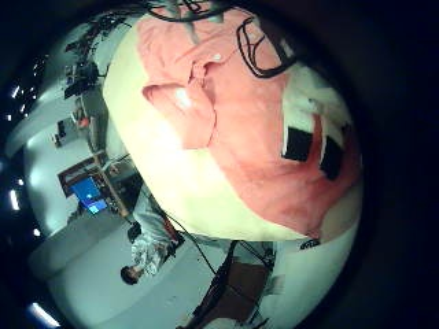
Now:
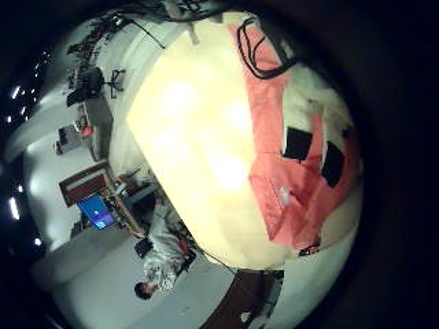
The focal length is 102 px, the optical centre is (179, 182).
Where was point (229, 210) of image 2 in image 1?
[160, 136]
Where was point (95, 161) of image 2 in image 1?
[92, 151]
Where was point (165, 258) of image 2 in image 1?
[150, 240]
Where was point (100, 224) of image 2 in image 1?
[93, 208]
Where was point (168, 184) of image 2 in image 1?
[124, 135]
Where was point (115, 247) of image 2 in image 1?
[109, 233]
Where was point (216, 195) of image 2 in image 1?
[148, 124]
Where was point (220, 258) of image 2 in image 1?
[180, 220]
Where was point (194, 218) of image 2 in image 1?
[144, 165]
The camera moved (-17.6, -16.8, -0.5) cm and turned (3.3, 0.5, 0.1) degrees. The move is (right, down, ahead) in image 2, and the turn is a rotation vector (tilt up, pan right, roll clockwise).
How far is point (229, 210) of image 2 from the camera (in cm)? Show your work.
Match in image 1: (160, 136)
Lens distortion: too large to triangulate
Depth ≈ 24.1 cm
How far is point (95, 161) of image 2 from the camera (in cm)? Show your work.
Match in image 1: (92, 151)
Lens distortion: too large to triangulate
Depth ≈ 317.0 cm
